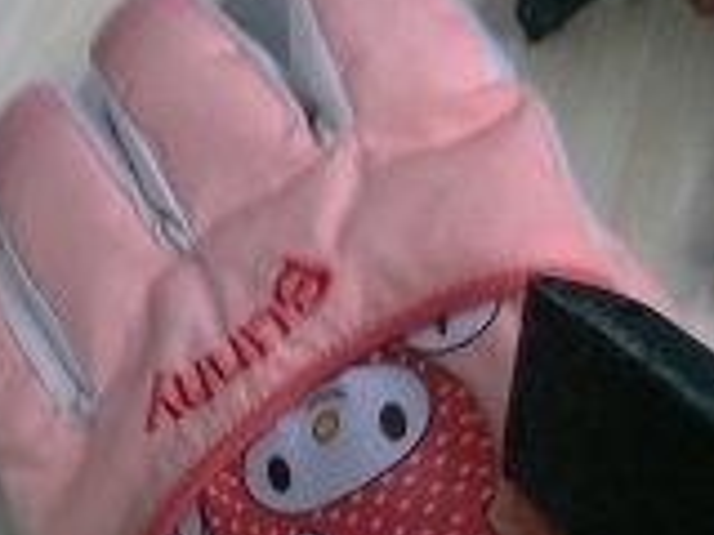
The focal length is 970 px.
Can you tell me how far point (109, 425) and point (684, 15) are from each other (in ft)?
0.75

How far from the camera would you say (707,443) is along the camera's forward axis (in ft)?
0.26

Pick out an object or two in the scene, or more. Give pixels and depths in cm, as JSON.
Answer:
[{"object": "glove", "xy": [287, 265], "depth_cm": 15.5}]

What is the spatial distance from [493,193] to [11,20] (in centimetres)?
16.0

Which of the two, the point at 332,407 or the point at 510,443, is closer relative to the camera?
the point at 510,443

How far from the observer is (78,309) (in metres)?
0.16

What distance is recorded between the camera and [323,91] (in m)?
0.17

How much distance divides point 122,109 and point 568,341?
0.334 ft

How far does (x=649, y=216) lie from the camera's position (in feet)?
0.88

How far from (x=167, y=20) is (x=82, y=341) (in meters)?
0.06

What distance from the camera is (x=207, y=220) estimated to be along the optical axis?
0.16m

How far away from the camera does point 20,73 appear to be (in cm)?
24.2

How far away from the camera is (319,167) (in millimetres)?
161

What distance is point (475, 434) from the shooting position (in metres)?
0.13

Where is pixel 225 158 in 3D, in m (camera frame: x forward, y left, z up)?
(0.164, 0.023, 0.019)

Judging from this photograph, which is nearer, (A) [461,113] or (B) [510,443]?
(B) [510,443]

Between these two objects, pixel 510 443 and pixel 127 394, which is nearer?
pixel 510 443

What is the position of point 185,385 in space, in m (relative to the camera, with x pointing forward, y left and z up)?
(0.151, 0.027, -0.019)
